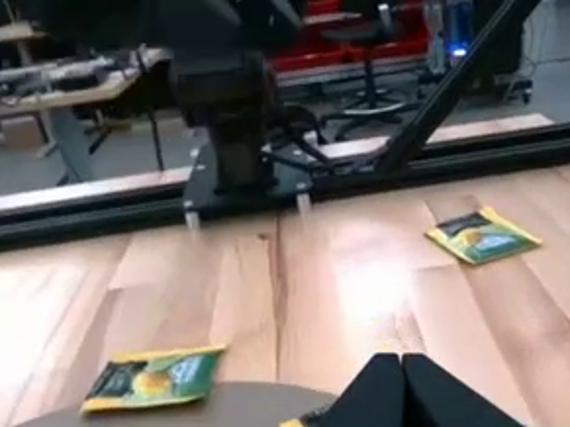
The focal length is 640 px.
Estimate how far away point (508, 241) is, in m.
0.490
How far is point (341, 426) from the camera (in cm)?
7.7
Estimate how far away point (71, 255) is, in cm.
58.2
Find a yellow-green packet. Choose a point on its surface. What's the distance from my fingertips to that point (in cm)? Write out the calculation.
Where the fingertips would meet: pixel (403, 386), depth ≈ 11.0 cm
Yellow-green packet: pixel (149, 379), depth ≈ 38.6 cm
Forward = object depth - fingertip depth = 38.6 - 11.0 = 27.6 cm
Right of the fingertips ≈ -12.8 cm
Down from the fingertips ≈ 4.4 cm
Distance = √(forward² + right² + down²) = √(27.6² + (-12.8)² + 4.4²) = 30.7 cm
